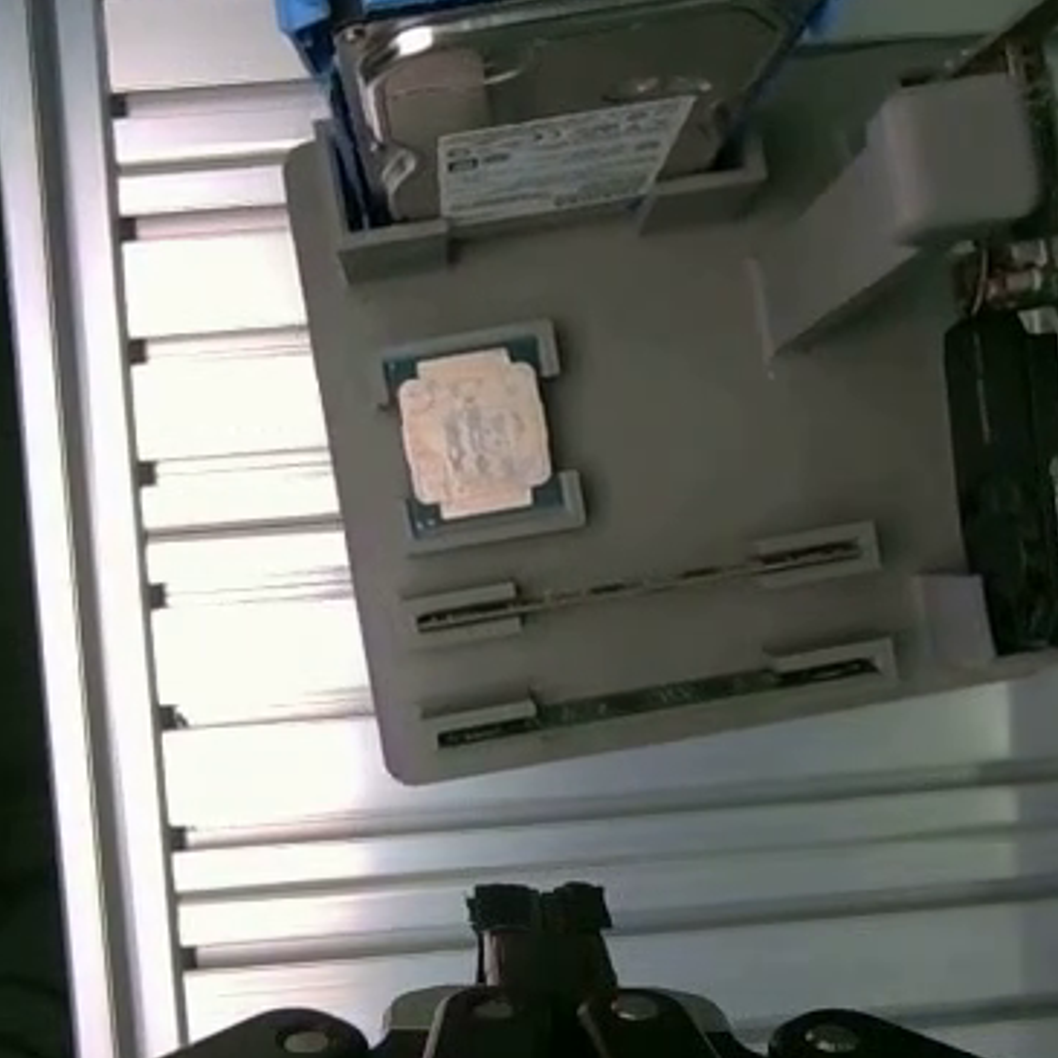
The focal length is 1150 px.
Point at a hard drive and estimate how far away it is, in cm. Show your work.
Pixel: (563, 59)
Edge pixels: (311, 65), (797, 38)
Size in the image = √((797 - 311)² + (65 - 38)²) = 487 px
True size ≈ 10.4 cm
Distance from the camera = focal length × true size / size in the image = 1150 × 10.4 / 487 = 24.6 cm
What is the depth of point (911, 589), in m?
0.362
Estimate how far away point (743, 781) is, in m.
0.373
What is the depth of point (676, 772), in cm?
37.2
